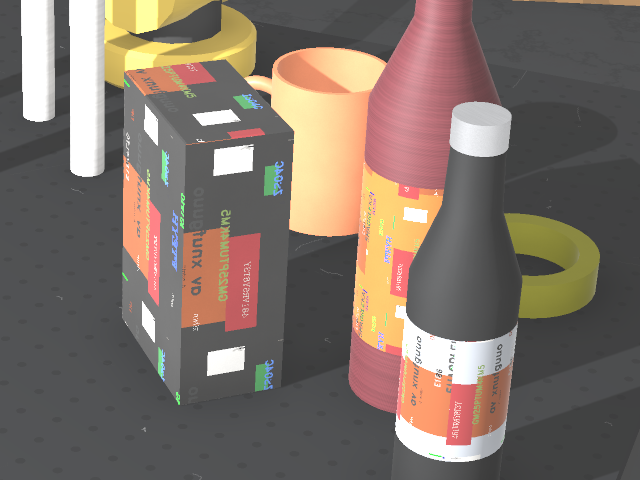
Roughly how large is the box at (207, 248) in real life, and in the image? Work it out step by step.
Actual size ≈ 20.3 cm
Endpoints: (206, 400), (209, 61)
Apparent size = √((209 − 206)² + (400 − 61)²) = 339 px
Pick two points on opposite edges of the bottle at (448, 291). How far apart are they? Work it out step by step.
Actual size ≈ 6.0 cm
Endpoints: (407, 288), (520, 298)
Apparent size = √((520 − 407)² + (298 − 288)²) = 113 px
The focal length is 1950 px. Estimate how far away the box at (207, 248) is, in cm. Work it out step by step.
Distance from the camera = focal length × actual size / apparent size = 1950 × 20.3 / 339 = 116.8 cm
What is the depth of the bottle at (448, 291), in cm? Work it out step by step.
Distance from the camera = focal length × actual size / apparent size = 1950 × 6.0 / 113 = 103.5 cm
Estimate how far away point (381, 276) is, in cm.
112.7
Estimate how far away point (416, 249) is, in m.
1.109
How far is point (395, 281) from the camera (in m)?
1.122
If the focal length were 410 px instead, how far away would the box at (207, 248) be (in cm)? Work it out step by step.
Distance from the camera = focal length × actual size / apparent size = 410 × 20.3 / 339 = 24.6 cm
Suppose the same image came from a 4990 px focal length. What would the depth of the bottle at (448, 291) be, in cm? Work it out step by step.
Distance from the camera = focal length × actual size / apparent size = 4990 × 6.0 / 113 = 265.0 cm
